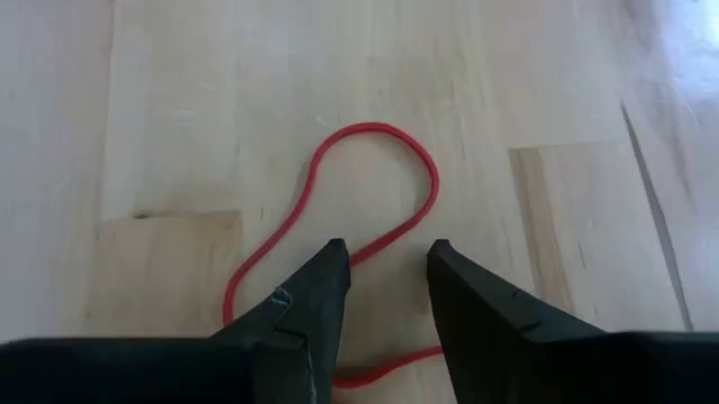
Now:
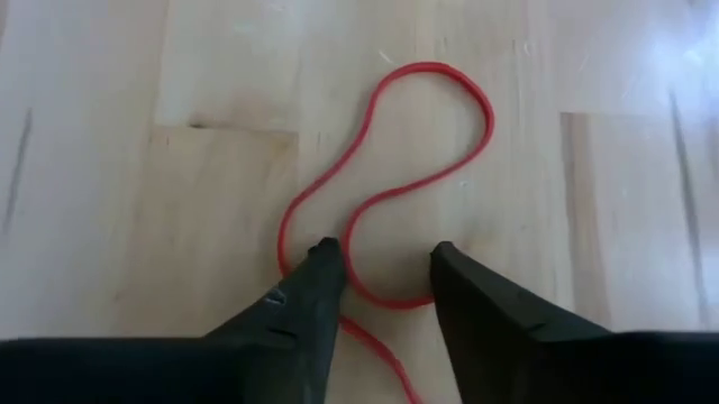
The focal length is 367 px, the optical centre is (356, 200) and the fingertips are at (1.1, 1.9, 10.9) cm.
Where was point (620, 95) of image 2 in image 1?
[569, 125]
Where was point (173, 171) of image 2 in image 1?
[123, 262]
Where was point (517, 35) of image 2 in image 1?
[454, 82]
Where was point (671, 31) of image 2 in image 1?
[609, 61]
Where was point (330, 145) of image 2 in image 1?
[274, 215]
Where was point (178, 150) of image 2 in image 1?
[123, 243]
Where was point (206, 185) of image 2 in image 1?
[155, 272]
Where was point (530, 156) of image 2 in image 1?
[482, 200]
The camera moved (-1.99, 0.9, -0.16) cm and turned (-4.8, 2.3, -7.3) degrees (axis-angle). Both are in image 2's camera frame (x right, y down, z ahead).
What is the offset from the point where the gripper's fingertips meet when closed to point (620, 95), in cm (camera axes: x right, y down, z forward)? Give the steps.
Same point in image 1: (569, 125)
Lens distortion: small
Corrected for the turn = (569, 125) rotated by (4.8, -2.3, 7.3) degrees = (563, 121)
Parallax in x = 563 - 620 = -57 px
Pixels from centre = 563 - 356 = 207 px
Depth = (focal length * move right - pixels from centre * move ahead) / parallax = (367 * (-1.99) - 207 * (-0.16)) / (-57) = (-730.33 - (-33.12)) / (-57) = -697.21 / (-57) = 12.2 cm
Right of the camera = (x - centre x) * depth / focal length = (620 - 356) * 12.2 / 367 = 8.8 cm
Down from the camera = (y - centre y) * depth / focal length = (95 - 200) * 12.2 / 367 = -3.5 cm
Offset = (right, down, depth) - fingertips = (8.8, -3.5, 12.2) - (1.1, 1.9, 10.9) = (7.7, -5.4, 1.3) cm
Between the fingers? no
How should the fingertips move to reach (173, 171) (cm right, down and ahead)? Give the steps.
Same point in image 1: (123, 262)
Lens distortion: small
Corrected for the turn = (123, 262) rotated by (4.8, -2.3, 7.3) degrees = (99, 201)
Parallax in x = 99 - 173 = -74 px
Pixels from centre = 99 - 356 = -257 px
Depth = (focal length * move right - pixels from centre * move ahead) / parallax = (367 * (-1.99) - (-257) * (-0.16)) / (-74) = (-730.33 - 41.12) / (-74) = -771.45 / (-74) = 10.4 cm
Right of the camera = (x - centre x) * depth / focal length = (173 - 356) * 10.4 / 367 = -5.2 cm
Down from the camera = (y - centre y) * depth / focal length = (171 - 200) * 10.4 / 367 = -0.8 cm
Offset = (right, down, depth) - fingertips = (-5.2, -0.8, 10.4) - (1.1, 1.9, 10.9) = (-6.3, -2.7, -0.5) cm
Between the fingers? no
